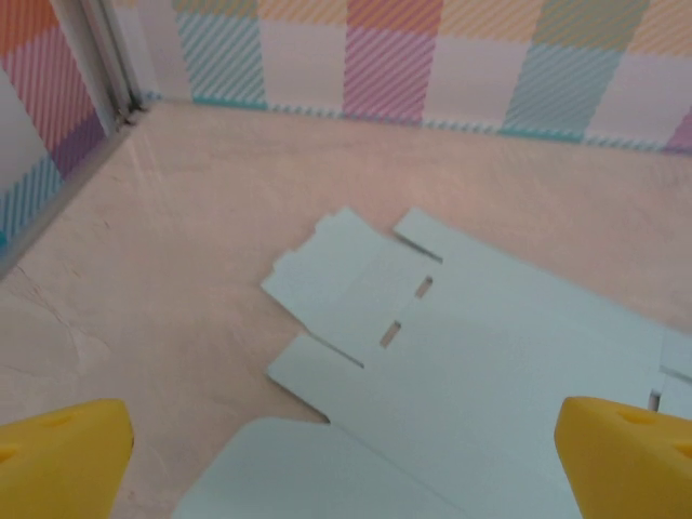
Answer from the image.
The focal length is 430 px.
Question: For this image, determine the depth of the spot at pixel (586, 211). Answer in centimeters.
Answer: 35.5 centimeters from the camera.

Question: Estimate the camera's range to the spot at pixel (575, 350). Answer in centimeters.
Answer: It's roughly 26.2 centimeters from the lens.

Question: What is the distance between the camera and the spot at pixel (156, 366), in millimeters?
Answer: Estimated at 245 millimeters.

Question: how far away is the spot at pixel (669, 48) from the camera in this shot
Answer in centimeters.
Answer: Somewhere near 38.5 centimeters.

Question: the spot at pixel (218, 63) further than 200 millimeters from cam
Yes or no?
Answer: Yes.

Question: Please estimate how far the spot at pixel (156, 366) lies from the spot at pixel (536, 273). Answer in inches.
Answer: Roughly 10.3 inches in a straight line.

